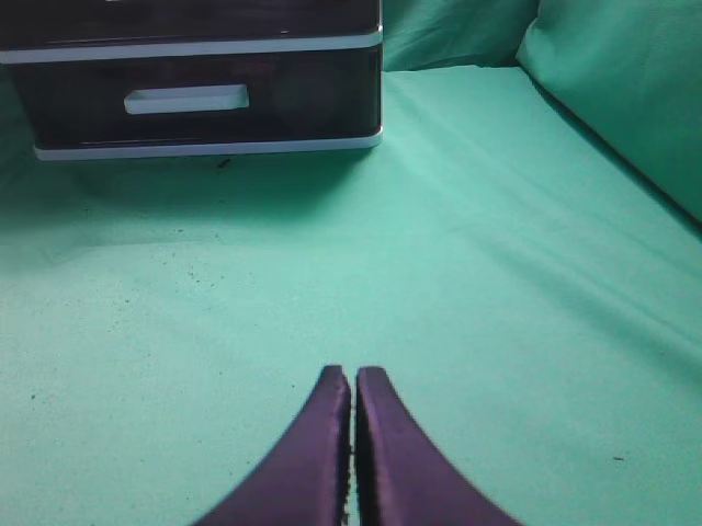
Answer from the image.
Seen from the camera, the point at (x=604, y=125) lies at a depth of 48.9 cm.
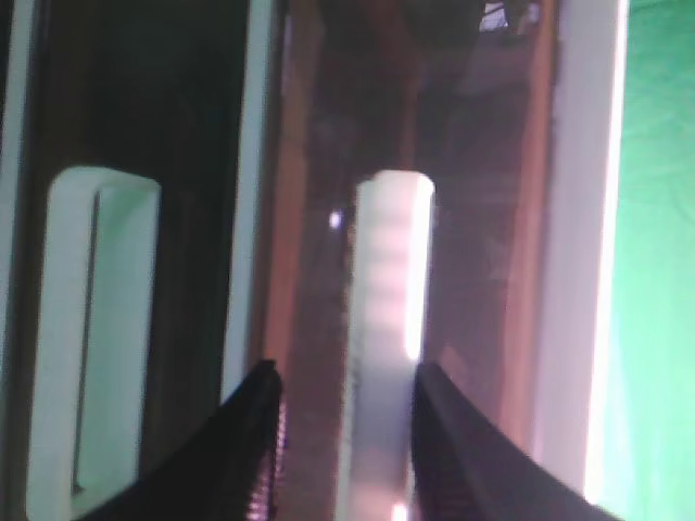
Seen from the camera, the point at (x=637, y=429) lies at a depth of 32.7 cm.
